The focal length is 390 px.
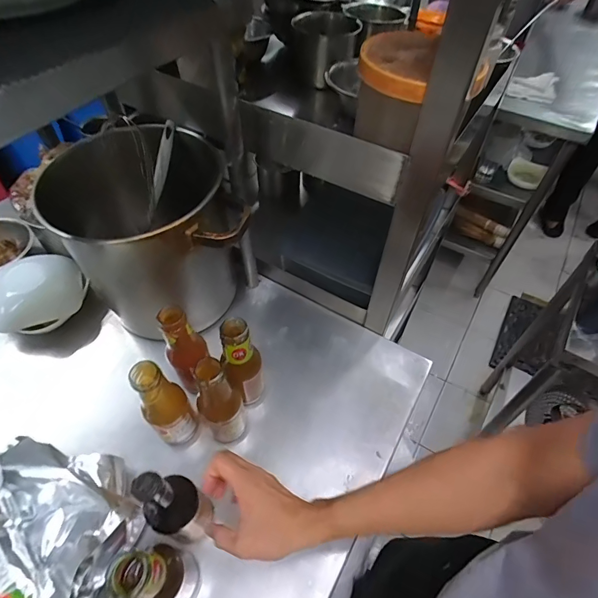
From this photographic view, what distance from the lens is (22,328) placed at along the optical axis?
0.654 m

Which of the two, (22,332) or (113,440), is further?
(22,332)

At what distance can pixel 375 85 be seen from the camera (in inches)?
16.60

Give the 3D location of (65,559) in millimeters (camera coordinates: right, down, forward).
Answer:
(-250, 280, 416)

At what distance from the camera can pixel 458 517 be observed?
0.390 metres

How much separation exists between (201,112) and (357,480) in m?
0.593

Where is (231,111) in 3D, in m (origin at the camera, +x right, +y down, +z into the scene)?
(-0.087, -0.241, 0.499)

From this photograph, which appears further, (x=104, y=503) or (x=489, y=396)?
(x=489, y=396)

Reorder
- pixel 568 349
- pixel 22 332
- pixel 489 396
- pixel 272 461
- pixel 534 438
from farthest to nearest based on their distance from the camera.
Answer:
pixel 489 396 > pixel 568 349 > pixel 22 332 > pixel 272 461 > pixel 534 438

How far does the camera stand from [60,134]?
0.939m

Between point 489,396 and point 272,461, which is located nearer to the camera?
point 272,461

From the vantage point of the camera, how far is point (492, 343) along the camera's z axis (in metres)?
1.776

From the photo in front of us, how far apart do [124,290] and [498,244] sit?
1652 millimetres

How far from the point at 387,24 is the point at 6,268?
80.4cm

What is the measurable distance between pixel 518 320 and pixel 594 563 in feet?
5.806

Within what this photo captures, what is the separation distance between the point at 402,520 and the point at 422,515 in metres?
0.021

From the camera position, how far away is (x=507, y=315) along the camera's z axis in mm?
1808

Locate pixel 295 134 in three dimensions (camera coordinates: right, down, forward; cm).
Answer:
(-0.4, -21.8, 51.3)

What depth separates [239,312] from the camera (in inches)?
29.31

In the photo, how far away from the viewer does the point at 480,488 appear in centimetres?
38.4

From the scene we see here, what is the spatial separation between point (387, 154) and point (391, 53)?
0.394ft

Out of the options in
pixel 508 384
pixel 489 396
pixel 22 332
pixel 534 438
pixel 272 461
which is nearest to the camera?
pixel 534 438

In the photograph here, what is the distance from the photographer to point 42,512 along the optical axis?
1.536ft
